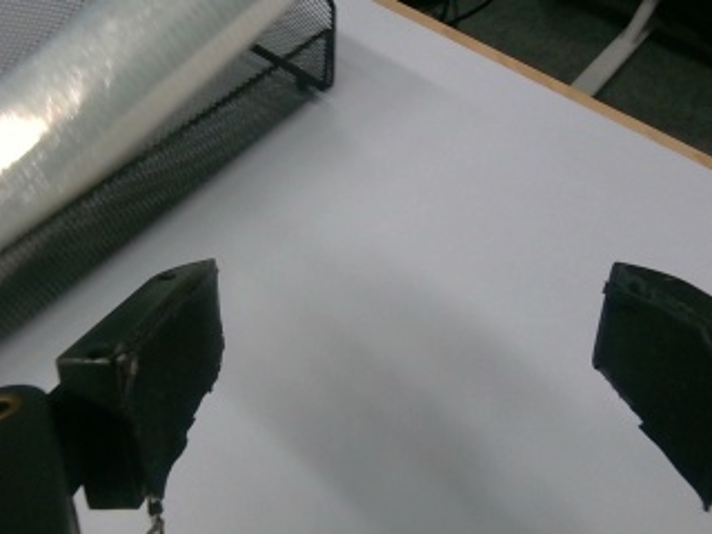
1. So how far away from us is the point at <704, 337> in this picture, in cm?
7 cm.
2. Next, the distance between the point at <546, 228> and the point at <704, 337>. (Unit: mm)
Best guess: 250 mm.
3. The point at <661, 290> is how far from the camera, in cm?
About 8 cm from the camera.
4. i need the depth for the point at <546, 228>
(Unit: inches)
It's 12 in away.
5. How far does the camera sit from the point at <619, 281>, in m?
Somewhere near 0.09 m.
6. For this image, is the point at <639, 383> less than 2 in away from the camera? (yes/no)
no
